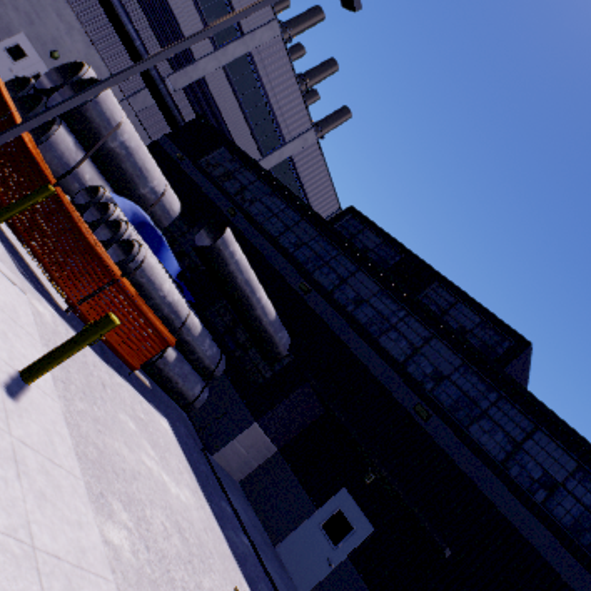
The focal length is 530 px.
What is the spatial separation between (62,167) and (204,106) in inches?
672

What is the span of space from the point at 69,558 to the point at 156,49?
93.9ft

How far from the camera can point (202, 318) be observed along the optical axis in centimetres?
1960

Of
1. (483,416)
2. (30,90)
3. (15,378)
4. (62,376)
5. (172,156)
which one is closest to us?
(15,378)

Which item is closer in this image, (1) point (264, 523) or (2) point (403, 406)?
(2) point (403, 406)

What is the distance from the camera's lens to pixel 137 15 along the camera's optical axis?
88.8ft

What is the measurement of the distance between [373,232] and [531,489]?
13.5m

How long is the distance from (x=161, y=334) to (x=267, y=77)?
2449 cm

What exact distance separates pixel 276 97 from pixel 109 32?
35.4 feet

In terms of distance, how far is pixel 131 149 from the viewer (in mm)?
18480

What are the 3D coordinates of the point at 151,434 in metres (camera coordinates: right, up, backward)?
(-2.84, -2.72, -11.63)

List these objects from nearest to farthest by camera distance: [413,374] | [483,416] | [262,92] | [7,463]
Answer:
[7,463]
[483,416]
[413,374]
[262,92]

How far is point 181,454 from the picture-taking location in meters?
13.1

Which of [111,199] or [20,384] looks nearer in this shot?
[20,384]

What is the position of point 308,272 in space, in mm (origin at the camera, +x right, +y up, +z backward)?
(530, 914, -19344)

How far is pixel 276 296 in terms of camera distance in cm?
1914

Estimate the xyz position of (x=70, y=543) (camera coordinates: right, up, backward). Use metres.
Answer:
(-2.02, -2.22, -5.49)

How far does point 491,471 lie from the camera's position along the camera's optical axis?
13.4 m

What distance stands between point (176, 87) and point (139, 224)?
16.8m

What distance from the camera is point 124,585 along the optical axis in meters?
6.37

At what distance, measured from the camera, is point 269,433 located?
17.1 m

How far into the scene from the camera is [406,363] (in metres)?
16.1

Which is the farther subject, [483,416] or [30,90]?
[30,90]
